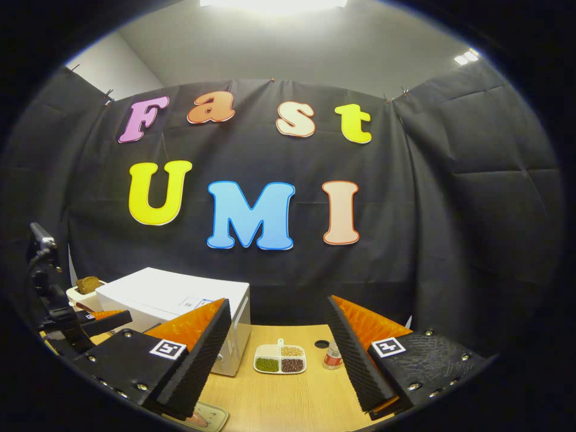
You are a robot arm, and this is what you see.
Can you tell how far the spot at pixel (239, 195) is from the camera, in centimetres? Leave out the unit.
72.7
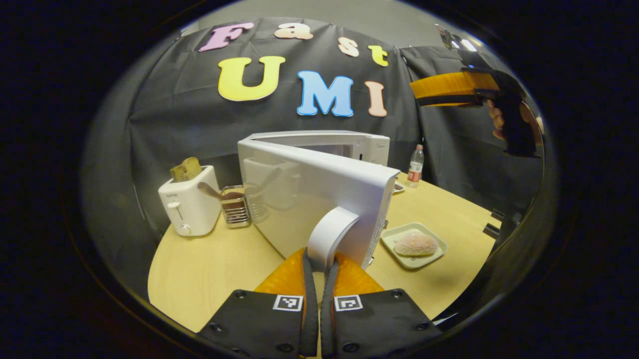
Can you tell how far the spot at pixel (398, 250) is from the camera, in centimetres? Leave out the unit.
31.8
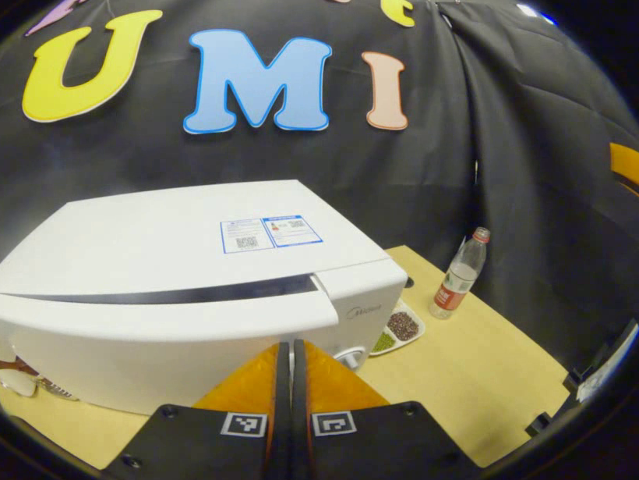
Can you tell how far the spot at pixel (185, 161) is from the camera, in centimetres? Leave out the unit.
45.4
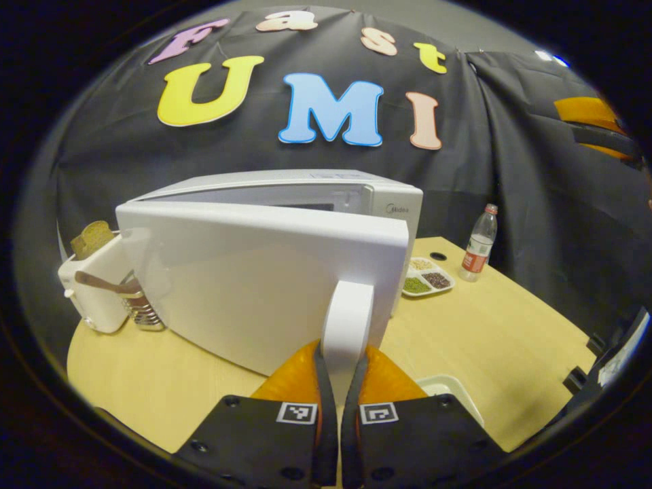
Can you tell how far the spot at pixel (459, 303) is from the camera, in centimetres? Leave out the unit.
42.2
